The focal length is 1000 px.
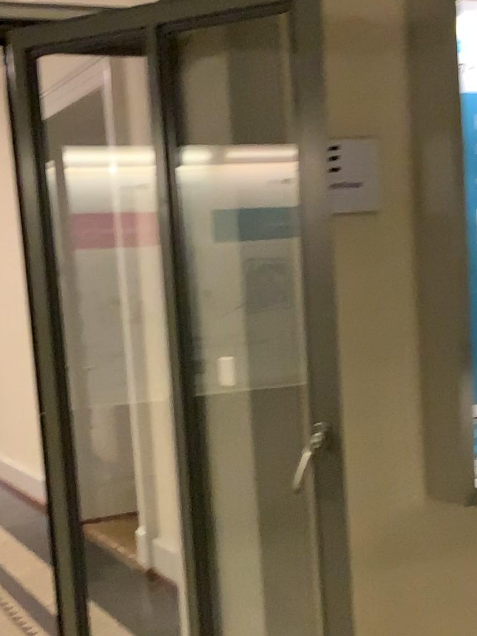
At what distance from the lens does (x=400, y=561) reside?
9.98 feet

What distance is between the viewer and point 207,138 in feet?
9.35

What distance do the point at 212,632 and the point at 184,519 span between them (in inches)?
14.2

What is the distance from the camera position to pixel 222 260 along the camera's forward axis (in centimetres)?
283

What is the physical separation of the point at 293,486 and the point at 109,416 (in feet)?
6.93

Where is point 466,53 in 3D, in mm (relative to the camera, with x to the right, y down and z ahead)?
(666, -769, 3044)

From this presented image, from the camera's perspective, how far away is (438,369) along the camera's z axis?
3.00 m

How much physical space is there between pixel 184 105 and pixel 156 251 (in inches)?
23.4

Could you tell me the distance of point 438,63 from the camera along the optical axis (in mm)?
2963

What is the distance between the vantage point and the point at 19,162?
2.72m

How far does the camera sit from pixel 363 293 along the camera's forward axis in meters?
2.96

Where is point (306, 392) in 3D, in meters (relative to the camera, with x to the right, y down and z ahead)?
(0.16, 0.18, 2.35)

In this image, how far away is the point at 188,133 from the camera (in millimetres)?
2839

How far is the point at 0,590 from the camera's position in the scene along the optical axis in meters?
4.64

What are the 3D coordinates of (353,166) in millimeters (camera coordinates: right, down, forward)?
(330, -432, 2943)

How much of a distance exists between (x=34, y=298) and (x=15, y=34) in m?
0.70
